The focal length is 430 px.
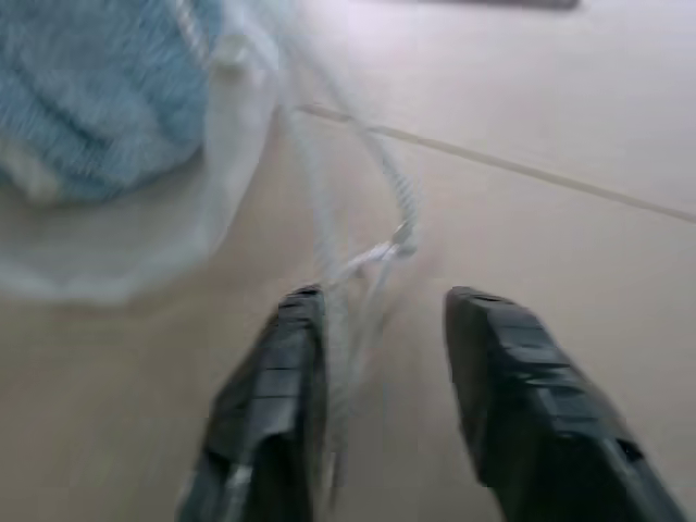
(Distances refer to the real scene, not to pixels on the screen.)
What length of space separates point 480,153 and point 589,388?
0.404 feet

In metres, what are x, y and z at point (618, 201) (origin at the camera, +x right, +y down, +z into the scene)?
(0.100, -0.022, 0.153)

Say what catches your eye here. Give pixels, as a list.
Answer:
- white cord (370, 256)
- towel (103, 91)

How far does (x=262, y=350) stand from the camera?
0.232 feet

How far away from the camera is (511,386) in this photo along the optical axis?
0.208 ft

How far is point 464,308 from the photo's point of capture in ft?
0.281

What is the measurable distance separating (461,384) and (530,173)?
10.6 centimetres

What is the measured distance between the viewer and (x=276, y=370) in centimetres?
6.5

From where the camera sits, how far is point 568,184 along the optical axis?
0.159 m

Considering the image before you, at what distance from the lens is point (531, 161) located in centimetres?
16.6

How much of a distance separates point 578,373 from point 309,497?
0.044m

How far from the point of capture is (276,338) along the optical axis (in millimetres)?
72

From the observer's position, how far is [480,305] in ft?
0.264

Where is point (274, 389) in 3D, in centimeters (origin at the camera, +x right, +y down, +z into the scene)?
(-1.0, 1.8, 6.2)
